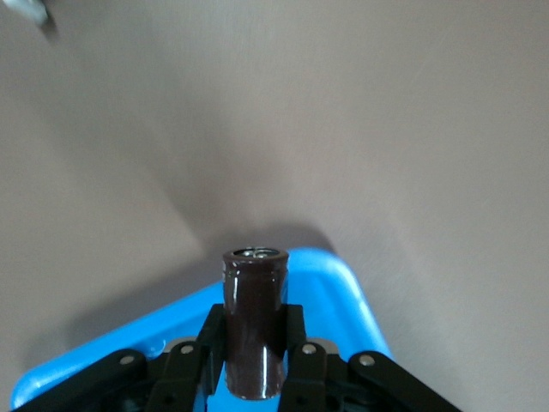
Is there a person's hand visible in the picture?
No, there is no hand in view.
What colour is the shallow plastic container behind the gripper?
Bright blue
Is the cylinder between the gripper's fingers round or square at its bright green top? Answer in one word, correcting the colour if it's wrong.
Brown
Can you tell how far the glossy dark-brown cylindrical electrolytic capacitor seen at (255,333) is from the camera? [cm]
13.7cm
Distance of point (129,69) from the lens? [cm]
21.3cm
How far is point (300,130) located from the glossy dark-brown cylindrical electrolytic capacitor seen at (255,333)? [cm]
13.6cm
